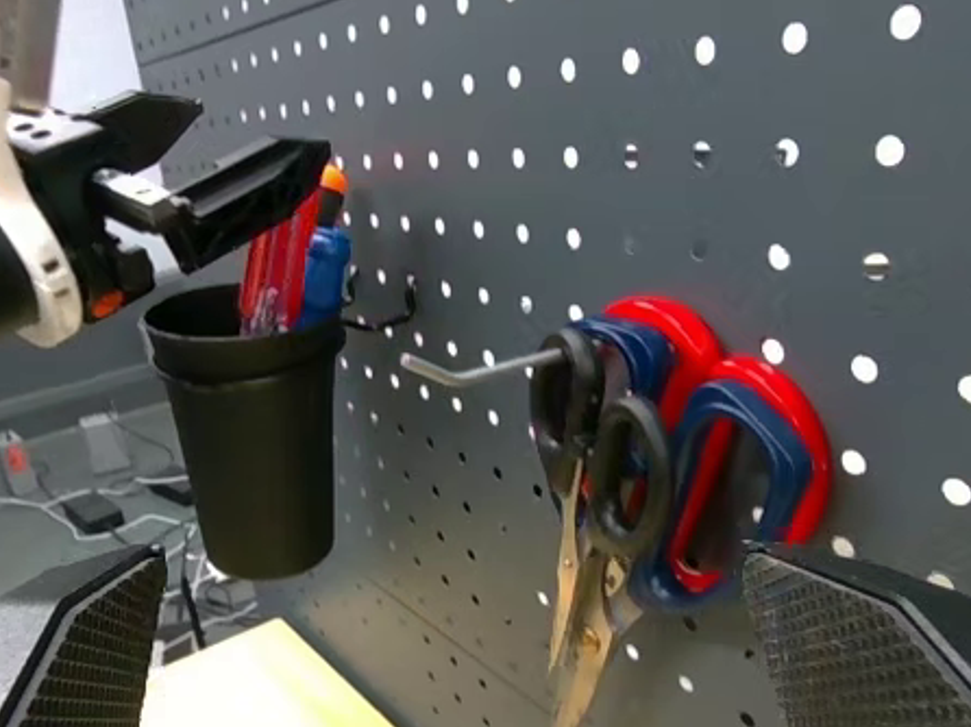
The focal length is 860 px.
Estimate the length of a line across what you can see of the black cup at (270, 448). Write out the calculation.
Real size ≈ 12.8 cm
Edge pixels: (236, 286), (297, 573)
Size in pixels = √((297 - 236)² + (573 - 286)²) = 293 px
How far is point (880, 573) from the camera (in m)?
0.086
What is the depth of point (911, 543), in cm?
19.4
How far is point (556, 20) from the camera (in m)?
0.231
